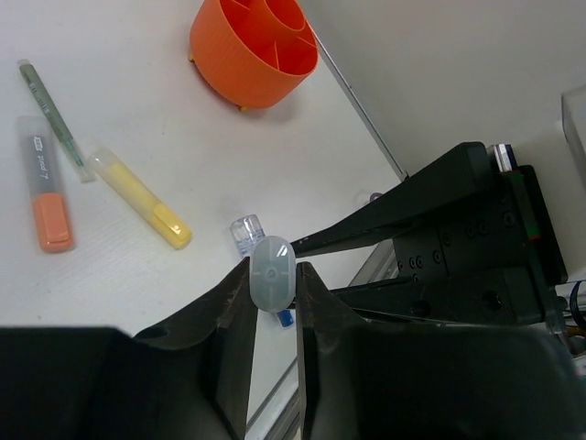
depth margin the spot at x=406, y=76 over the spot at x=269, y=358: 33.7 cm.
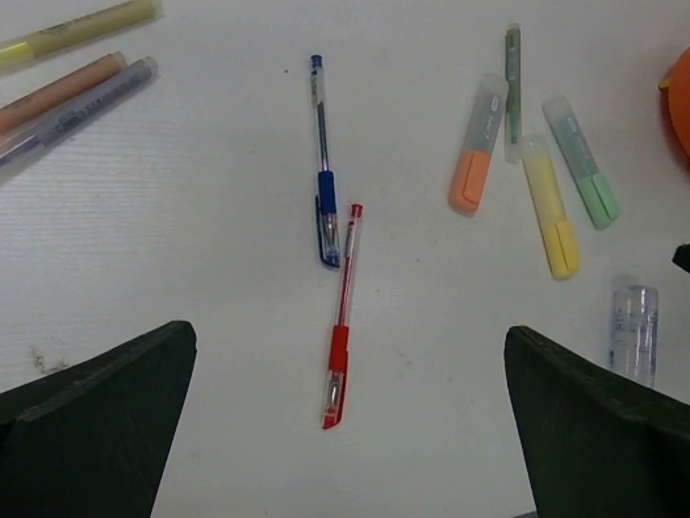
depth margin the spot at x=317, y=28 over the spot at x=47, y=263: 8.3 cm.
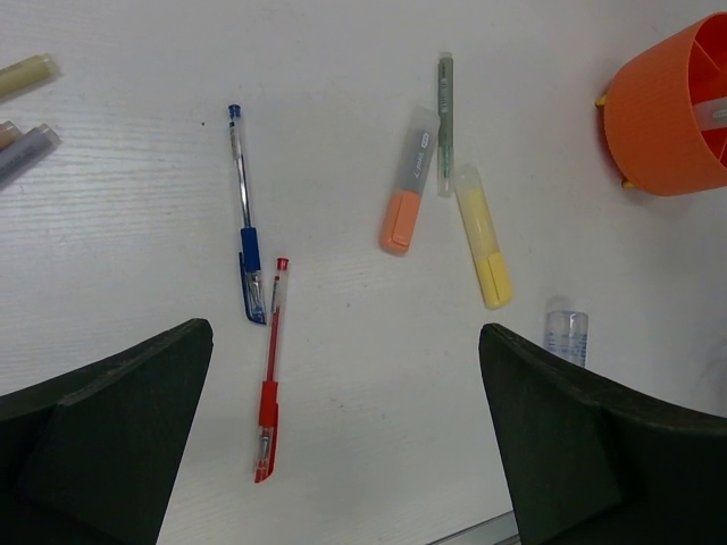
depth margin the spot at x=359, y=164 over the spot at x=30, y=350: 8.7 cm.
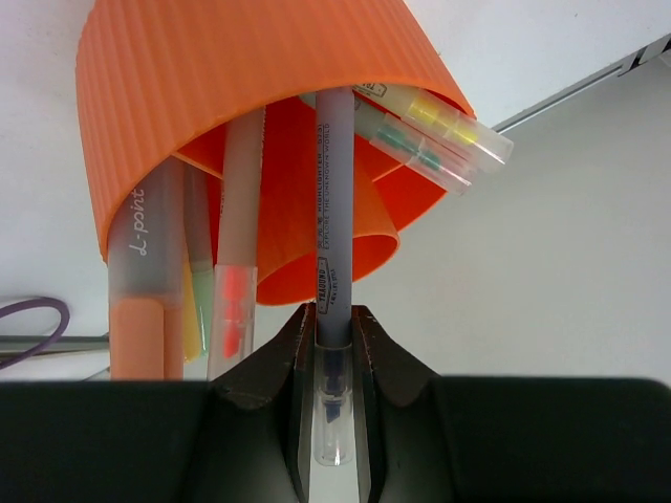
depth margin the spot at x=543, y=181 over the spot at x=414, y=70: 34.2 cm.
